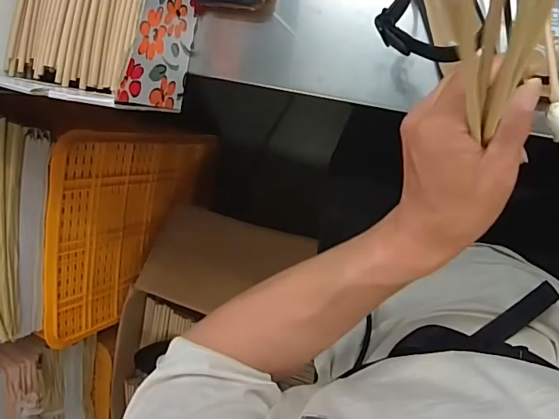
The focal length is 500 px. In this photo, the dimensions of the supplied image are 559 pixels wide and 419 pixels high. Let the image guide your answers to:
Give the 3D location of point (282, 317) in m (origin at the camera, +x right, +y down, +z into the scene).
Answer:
(0.000, 0.082, 0.376)

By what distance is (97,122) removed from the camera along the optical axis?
0.876m

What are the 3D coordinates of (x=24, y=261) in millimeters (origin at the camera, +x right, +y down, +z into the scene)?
(-436, 109, 777)

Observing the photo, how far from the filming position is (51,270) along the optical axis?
82.7cm

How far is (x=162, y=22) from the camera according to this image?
16.39 inches

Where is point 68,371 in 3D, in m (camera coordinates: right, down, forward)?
(-0.490, 0.391, 1.042)

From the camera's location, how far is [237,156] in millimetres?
1311

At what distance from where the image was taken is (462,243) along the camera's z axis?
310 mm

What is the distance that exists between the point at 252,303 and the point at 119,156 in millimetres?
647

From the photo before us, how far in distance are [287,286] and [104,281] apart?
0.719 meters

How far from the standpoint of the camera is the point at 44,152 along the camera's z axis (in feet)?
2.491

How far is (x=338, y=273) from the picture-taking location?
1.170ft

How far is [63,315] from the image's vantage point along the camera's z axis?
887 millimetres

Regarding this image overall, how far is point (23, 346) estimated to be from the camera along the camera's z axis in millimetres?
872
